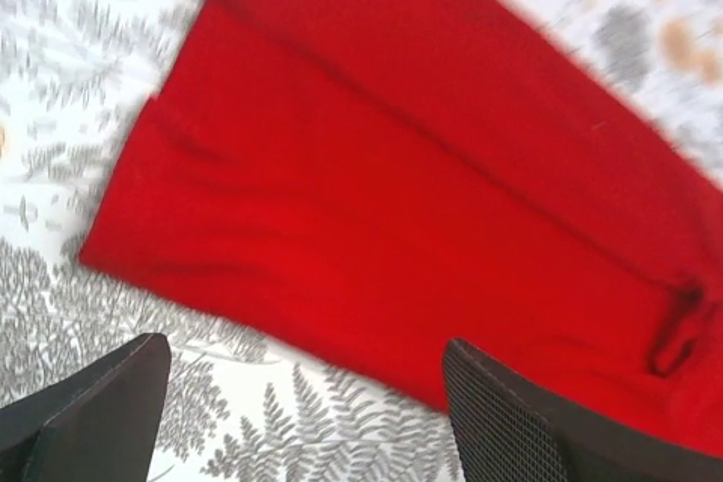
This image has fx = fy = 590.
> If the jaws kept going straight ahead, would they pass within 40 millimeters of the red cloth at pixel (369,172)? True or false?
False
> Quick check: fingertips to the red cloth at pixel (369,172), along the approach axis, how far? In millimeters, please. Tell me briefly.
172 millimeters ahead.
